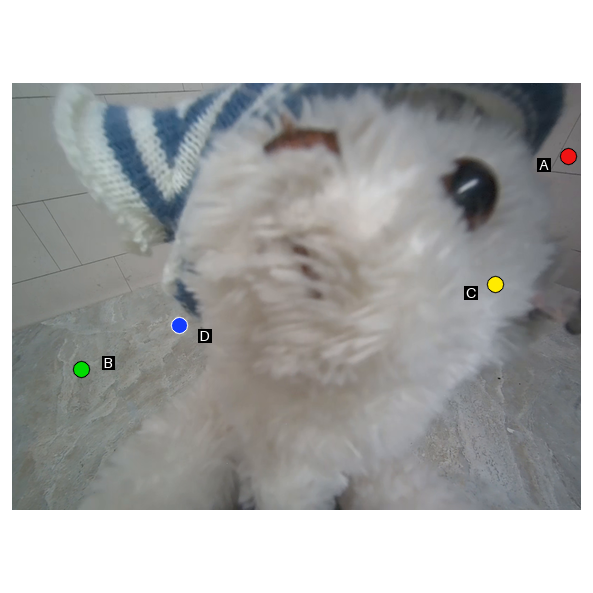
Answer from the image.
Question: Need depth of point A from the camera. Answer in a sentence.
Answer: Judging by eye, point A is 0.499 meters from the camera.

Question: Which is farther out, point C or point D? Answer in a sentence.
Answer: Of point C and point D, the more distant from the viewpoint is point D.

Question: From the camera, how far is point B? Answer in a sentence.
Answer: Point B sits 0.369 meters from the camera.

